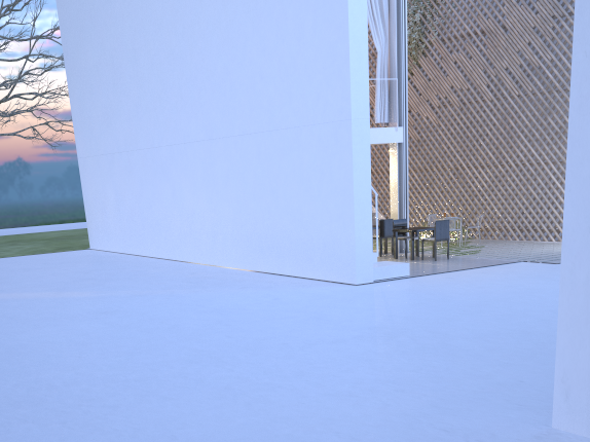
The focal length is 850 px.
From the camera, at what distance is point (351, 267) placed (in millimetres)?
7972

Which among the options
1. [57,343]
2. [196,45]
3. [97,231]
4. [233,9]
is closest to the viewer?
[57,343]

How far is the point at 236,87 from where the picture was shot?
31.4 ft

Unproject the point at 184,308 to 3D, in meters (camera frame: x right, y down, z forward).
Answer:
(-0.91, 0.71, 7.12)

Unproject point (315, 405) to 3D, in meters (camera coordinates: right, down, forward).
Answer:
(0.09, 0.82, 3.83)

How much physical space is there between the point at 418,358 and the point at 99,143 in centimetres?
957

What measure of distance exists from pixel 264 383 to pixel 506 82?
8.02 m

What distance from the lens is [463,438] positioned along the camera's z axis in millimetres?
3214

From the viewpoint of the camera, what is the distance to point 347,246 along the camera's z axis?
800cm

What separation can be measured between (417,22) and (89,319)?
23.9 feet

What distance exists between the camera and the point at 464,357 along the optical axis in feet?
15.3

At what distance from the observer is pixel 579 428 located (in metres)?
3.17

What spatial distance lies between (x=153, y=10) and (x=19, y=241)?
8.24 metres

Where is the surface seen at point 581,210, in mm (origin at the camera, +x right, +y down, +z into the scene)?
(1017, -26, 3181)

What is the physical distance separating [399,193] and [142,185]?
3.64 meters

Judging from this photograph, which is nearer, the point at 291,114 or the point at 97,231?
the point at 291,114

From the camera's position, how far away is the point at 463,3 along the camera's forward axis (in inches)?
472

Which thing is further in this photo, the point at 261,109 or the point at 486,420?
the point at 261,109

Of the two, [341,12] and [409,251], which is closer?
[341,12]

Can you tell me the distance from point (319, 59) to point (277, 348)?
3.67 metres

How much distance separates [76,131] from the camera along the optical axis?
14231 millimetres

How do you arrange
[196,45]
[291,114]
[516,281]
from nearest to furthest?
[516,281]
[291,114]
[196,45]

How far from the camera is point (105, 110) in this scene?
13.0 m
